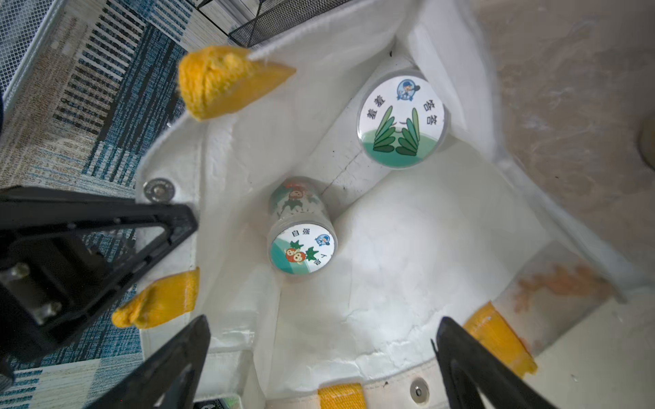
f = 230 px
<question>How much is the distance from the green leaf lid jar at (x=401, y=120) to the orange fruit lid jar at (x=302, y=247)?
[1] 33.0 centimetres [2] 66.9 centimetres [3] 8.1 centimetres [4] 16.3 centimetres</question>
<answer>[4]</answer>
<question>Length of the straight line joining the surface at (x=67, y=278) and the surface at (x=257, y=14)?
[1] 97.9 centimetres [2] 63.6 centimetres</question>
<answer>[2]</answer>
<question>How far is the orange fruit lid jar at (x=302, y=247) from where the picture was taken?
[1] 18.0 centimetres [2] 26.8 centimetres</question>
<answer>[2]</answer>
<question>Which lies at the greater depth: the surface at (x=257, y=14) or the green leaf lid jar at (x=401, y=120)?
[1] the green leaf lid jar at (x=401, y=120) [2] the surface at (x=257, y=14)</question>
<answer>[2]</answer>
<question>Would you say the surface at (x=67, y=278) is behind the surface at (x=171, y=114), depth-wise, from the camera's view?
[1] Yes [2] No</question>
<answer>[2]</answer>
